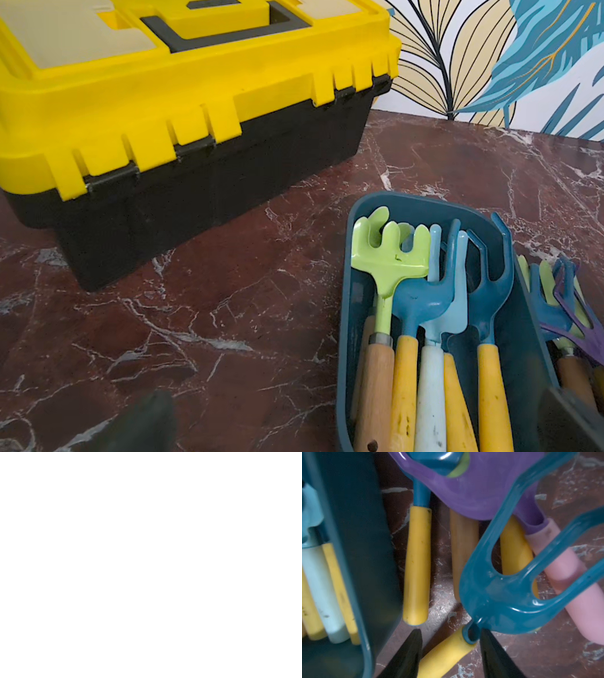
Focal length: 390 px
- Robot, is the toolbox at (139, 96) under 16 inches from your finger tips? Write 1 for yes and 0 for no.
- 1
